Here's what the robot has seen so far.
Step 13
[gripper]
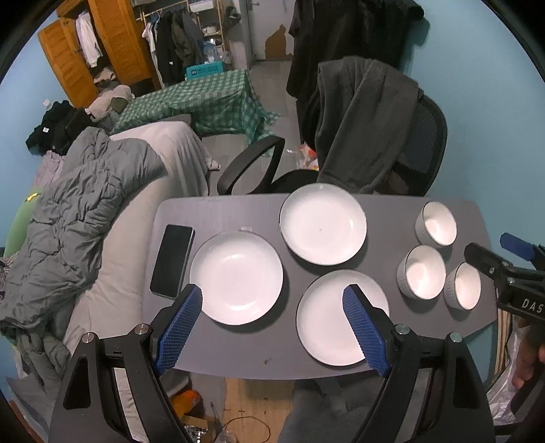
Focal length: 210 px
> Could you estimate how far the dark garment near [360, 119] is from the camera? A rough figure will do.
Approximately 0.46 m
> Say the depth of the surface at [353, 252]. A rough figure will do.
Approximately 0.36 m
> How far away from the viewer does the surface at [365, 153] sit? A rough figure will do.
Approximately 0.52 m
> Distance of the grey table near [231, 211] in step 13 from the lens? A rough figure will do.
Approximately 0.41 m
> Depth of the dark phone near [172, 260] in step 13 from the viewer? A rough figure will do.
Approximately 0.39 m
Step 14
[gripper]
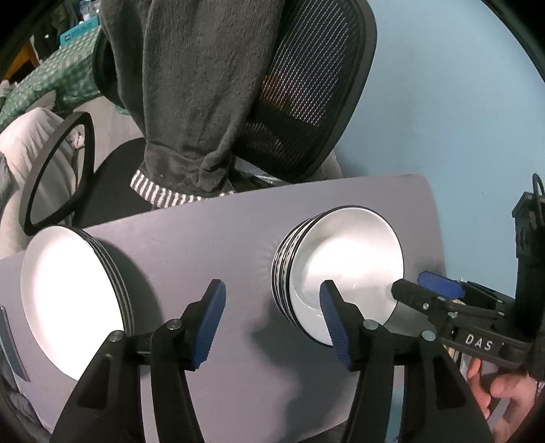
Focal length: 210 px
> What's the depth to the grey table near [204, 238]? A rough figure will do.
Approximately 0.20 m
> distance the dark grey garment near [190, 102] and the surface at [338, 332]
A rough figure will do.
Approximately 0.32 m
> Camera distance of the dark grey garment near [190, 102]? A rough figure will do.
Approximately 0.25 m
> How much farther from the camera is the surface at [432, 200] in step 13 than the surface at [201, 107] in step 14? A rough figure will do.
0.16 m
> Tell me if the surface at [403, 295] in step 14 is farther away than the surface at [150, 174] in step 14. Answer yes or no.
No
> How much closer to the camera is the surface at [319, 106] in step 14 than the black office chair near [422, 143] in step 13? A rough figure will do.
0.20 m
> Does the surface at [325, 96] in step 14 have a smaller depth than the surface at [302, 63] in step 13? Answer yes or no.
Yes
